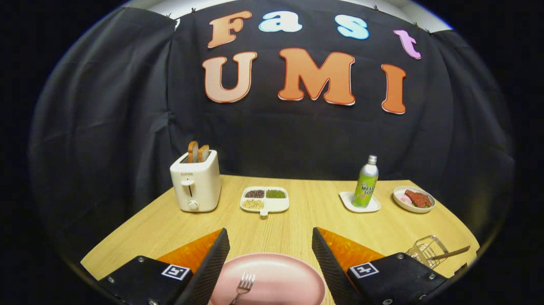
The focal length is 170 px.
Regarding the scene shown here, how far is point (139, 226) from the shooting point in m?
0.329

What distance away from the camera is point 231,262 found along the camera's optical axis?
0.248 meters

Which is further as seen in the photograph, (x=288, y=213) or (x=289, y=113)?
(x=289, y=113)

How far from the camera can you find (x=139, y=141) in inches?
28.32

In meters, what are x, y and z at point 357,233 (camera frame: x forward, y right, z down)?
(0.364, 0.235, 0.249)

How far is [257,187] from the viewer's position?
621mm

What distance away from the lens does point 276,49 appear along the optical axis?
651 millimetres

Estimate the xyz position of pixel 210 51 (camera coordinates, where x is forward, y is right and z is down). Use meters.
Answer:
(0.699, -0.325, -0.628)

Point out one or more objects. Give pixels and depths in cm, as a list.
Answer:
- small tray (347, 202): 52.7 cm

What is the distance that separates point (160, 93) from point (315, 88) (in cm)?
83.7

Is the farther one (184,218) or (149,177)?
(149,177)

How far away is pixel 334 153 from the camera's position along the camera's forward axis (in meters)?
0.771

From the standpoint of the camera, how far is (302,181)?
731 millimetres

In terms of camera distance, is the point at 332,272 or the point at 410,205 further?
the point at 410,205

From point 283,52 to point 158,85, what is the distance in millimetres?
710

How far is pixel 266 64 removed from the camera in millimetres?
686

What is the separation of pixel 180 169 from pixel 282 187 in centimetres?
40.5

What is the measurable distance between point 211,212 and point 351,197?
1.605 ft
